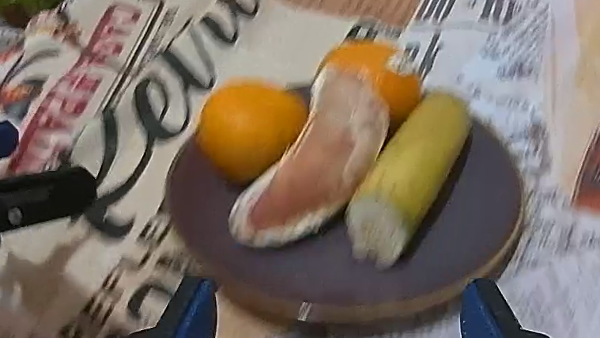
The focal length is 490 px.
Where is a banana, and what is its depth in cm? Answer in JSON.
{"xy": [390, 203], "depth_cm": 21.7}
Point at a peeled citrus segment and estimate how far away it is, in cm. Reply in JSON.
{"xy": [338, 146], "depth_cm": 24.4}
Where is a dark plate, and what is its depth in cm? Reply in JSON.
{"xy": [311, 279], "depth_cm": 22.0}
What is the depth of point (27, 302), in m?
0.238
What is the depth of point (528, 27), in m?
0.356
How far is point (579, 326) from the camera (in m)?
0.195
